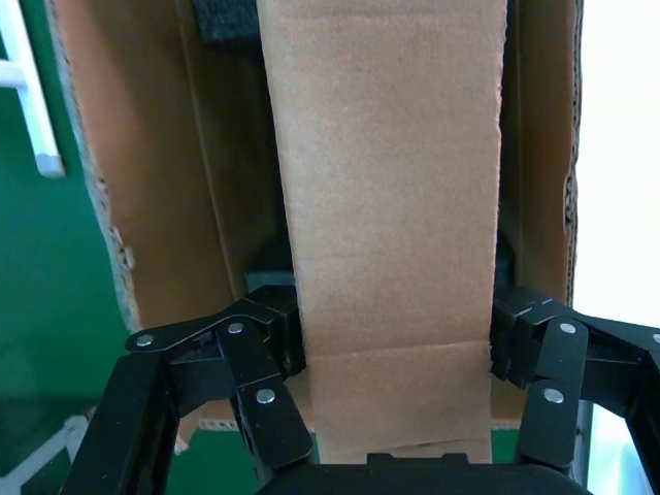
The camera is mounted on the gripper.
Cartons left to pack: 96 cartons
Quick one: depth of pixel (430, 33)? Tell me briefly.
Around 9.9 cm.
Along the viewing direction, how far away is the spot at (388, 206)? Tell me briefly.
The camera is 11.3 cm from the spot at (388, 206).
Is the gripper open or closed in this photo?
The gripper is open, with its two fingers spread apart.
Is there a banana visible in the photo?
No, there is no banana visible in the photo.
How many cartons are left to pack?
96 cartons
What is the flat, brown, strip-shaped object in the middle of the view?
A piece of cardboard
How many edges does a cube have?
A cube has twelve edges.
